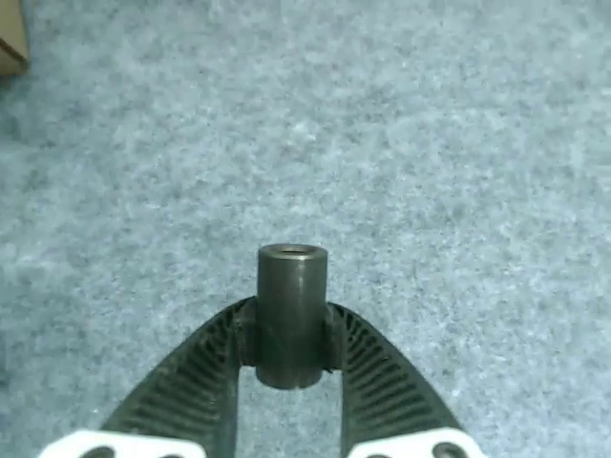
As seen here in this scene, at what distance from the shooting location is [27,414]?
0.15 m

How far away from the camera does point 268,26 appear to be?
164 mm

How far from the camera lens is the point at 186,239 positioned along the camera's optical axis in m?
0.15

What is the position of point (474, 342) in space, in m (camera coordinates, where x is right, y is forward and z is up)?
(0.056, 0.152, -0.040)

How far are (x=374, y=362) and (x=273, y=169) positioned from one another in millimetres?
85

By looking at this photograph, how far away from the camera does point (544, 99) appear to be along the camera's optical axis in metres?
0.16

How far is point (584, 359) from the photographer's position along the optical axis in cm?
15.3

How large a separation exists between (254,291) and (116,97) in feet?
0.29

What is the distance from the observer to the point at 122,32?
0.16 meters

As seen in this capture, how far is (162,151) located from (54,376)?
0.285 ft

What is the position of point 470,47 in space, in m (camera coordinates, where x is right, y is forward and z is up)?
(0.059, 0.165, 0.070)

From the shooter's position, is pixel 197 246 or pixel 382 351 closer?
pixel 382 351

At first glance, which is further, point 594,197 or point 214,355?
point 594,197

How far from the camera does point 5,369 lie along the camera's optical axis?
0.15 m

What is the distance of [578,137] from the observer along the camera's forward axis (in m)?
0.16

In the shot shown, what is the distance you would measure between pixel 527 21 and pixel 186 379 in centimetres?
17.3

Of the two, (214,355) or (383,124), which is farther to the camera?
(383,124)

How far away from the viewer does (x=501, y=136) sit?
0.529 ft

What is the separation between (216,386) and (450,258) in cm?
9.8

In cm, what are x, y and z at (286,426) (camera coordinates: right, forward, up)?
(-1.0, 14.9, -6.8)

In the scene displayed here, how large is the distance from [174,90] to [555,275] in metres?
0.15
